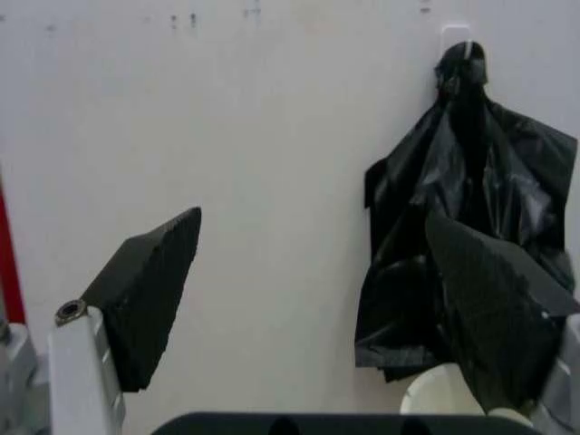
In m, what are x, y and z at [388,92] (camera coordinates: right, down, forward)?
(0.167, -0.162, 0.496)

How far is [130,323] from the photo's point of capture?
0.077m

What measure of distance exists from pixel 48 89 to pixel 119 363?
551 millimetres

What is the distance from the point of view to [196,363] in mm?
540

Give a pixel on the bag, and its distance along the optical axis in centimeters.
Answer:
[470, 208], 46.1 centimeters

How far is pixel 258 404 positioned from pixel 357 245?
29.1 cm

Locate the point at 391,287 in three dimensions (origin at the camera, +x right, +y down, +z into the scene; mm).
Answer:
(168, 83, 489)

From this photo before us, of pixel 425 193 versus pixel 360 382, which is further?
pixel 360 382

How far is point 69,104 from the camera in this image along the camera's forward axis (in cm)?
47.2

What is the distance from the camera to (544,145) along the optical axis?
1.409ft

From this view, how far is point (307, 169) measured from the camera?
50.6 cm

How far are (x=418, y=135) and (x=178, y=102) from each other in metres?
0.390

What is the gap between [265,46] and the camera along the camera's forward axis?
1.567 feet

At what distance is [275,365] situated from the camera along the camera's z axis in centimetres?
54.9

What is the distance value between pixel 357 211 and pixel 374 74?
0.574 ft

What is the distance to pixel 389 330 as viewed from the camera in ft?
1.625
